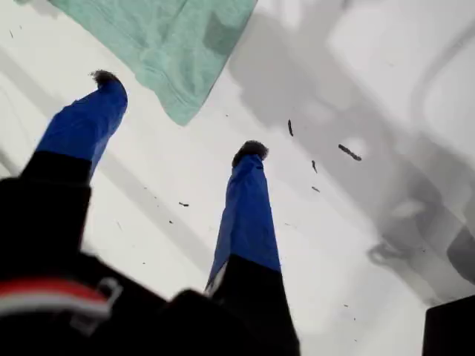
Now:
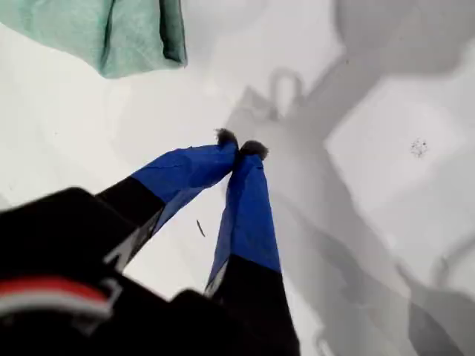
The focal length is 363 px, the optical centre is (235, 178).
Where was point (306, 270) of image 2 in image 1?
[422, 175]
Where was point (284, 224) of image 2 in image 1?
[419, 131]
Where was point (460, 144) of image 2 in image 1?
out of view
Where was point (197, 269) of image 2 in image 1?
[290, 158]
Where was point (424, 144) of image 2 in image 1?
out of view
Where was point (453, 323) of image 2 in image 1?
out of view
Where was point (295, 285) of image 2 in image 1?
[403, 185]
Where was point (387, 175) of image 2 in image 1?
out of view
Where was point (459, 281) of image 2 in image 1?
out of view
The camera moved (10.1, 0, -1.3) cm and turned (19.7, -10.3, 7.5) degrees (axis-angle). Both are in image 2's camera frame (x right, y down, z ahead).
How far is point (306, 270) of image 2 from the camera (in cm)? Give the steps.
Match in image 1: (422, 175)
Lens distortion: small
Without the rotation = (422, 175) rotated by (-19.7, 10.3, -7.5) degrees = (533, 278)
Disparity in x = 533 - 306 = 227 px
Pixels from centre = 533 - 235 = 298 px
Depth = (focal length * move right - pixels from centre * move ahead) / disparity = (363 * 10.1 - 298 * (-1.3)) / 227 = (3666.3 - (-387.4)) / 227 = 4053.7 / 227 = 17.9 cm
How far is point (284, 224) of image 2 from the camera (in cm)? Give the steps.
Match in image 1: (419, 131)
Lens distortion: small
Without the rotation = (419, 131) rotated by (-19.7, 10.3, -7.5) degrees = (511, 228)
Disparity in x = 511 - 284 = 227 px
Pixels from centre = 511 - 235 = 276 px
Depth = (focal length * move right - pixels from centre * move ahead) / disparity = (363 * 10.1 - 276 * (-1.3)) / 227 = (3666.3 - (-358.8)) / 227 = 4025.1 / 227 = 17.7 cm
